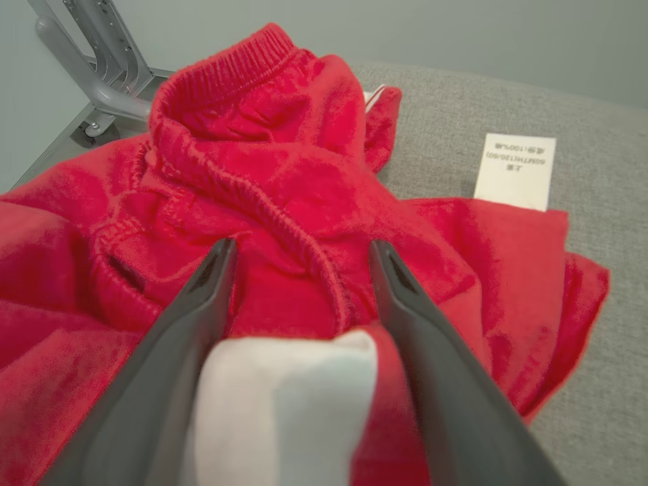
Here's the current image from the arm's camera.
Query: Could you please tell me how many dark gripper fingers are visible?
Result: There are two dark gripper fingers visible.
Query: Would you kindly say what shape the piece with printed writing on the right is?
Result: It looks rectangular.
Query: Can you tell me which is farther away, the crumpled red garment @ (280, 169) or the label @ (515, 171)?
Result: label
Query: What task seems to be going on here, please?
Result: Handling a piece of clothing
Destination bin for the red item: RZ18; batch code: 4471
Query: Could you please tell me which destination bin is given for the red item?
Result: Bin RZ18
